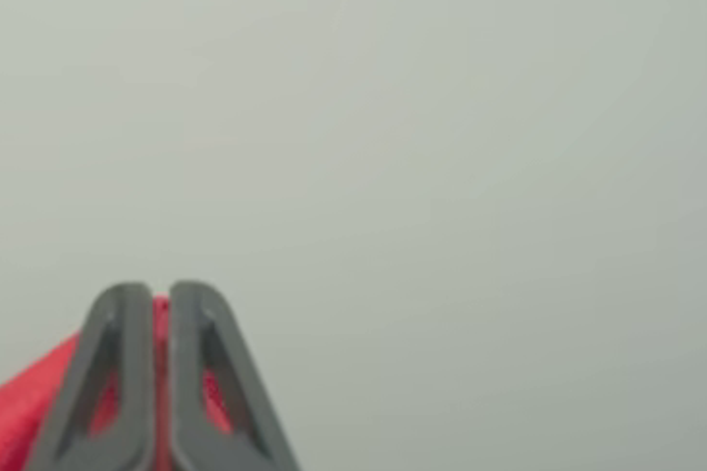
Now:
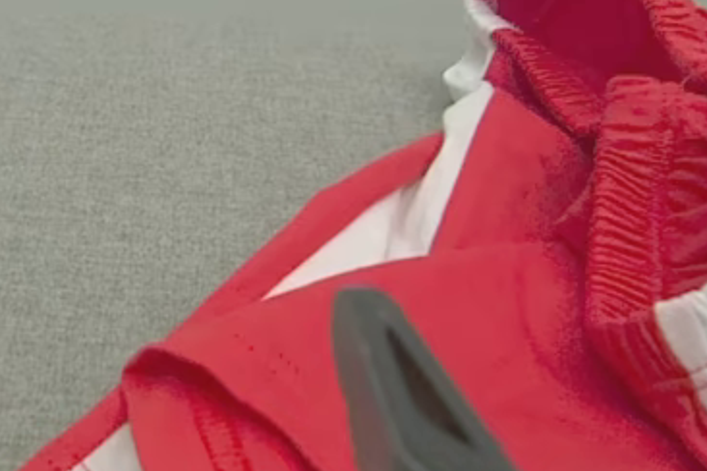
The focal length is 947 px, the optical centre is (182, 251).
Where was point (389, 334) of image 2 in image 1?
moved
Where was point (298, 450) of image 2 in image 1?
out of view
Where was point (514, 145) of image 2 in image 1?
out of view
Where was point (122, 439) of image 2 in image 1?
out of view
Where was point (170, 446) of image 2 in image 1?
out of view
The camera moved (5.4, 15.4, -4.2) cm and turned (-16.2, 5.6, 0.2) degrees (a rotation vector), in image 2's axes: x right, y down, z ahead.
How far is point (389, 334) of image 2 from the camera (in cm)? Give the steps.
Match in image 1: it moved, so can't triangulate
Estimated depth ≈ 9.4 cm
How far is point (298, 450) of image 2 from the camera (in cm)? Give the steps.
Match in image 1: out of view, so can't triangulate
Estimated depth ≈ 16.9 cm
